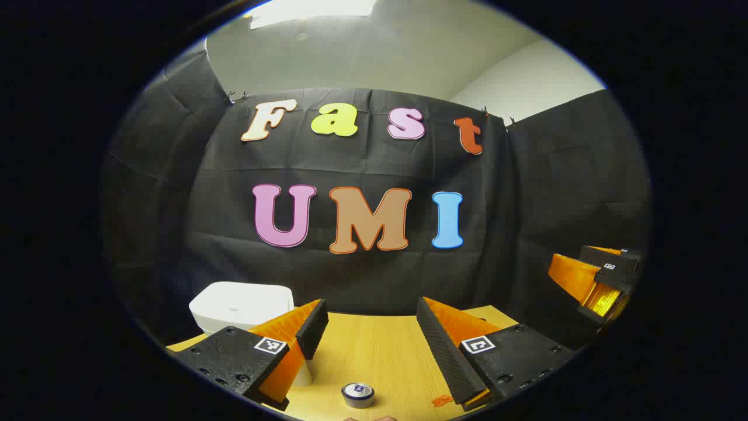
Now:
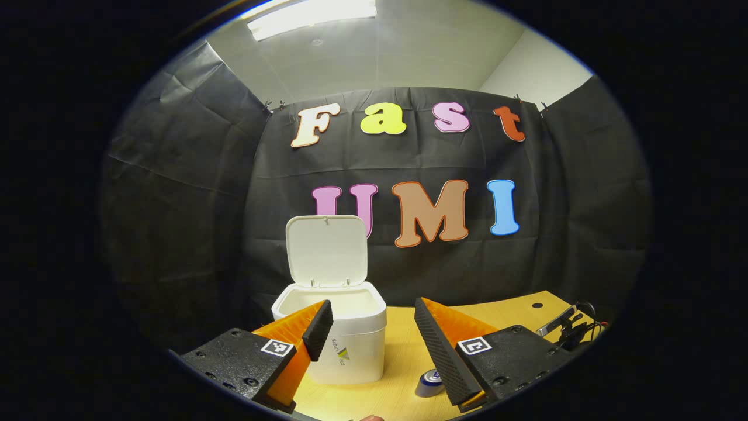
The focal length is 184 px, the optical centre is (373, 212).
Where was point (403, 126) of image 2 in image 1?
[354, 129]
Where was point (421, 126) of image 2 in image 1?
[373, 130]
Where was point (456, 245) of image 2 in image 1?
[394, 255]
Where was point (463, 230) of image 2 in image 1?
[403, 241]
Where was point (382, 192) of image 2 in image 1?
[320, 195]
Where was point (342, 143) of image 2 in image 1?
[289, 141]
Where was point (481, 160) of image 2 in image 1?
[430, 170]
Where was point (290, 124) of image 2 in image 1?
[246, 116]
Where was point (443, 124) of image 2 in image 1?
[396, 130]
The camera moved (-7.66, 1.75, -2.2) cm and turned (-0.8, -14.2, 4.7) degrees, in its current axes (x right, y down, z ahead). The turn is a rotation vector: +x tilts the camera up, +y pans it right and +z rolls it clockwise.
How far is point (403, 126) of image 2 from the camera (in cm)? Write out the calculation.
Match in image 1: (354, 129)
Lens distortion: too large to triangulate
Estimated depth ≈ 79.7 cm
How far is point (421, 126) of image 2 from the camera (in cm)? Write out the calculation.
Match in image 1: (373, 130)
Lens distortion: too large to triangulate
Estimated depth ≈ 77.8 cm
